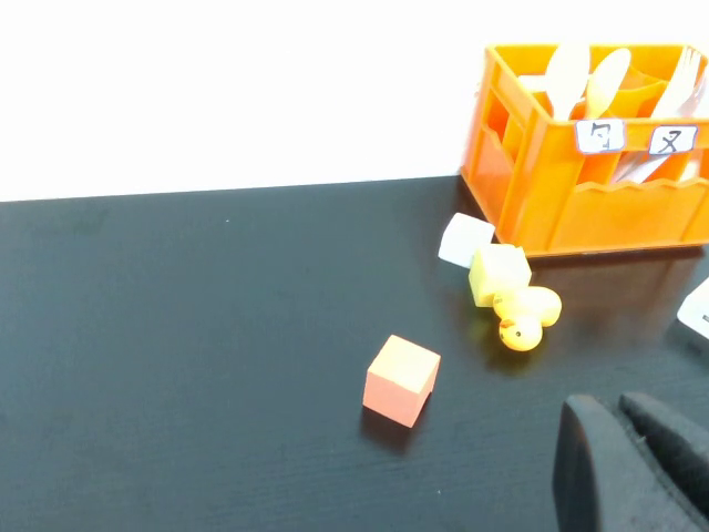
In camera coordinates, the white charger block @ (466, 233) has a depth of 55.7 centimetres.
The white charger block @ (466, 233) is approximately 3.2 centimetres in width.
